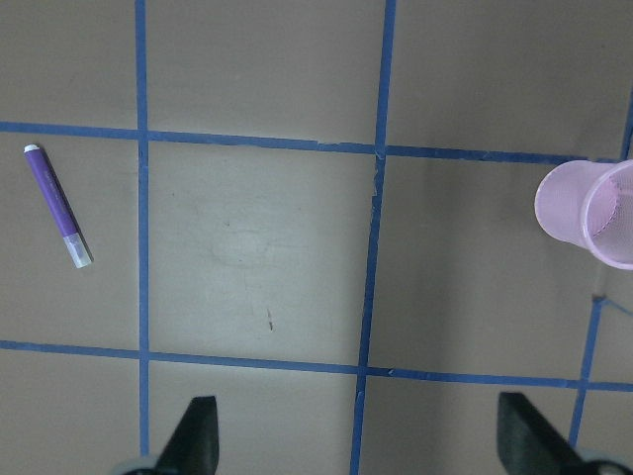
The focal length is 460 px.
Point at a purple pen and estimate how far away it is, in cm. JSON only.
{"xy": [36, 158], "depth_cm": 46.2}
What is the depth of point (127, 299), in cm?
49.8
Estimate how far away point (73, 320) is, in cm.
50.4
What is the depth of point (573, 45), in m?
0.435
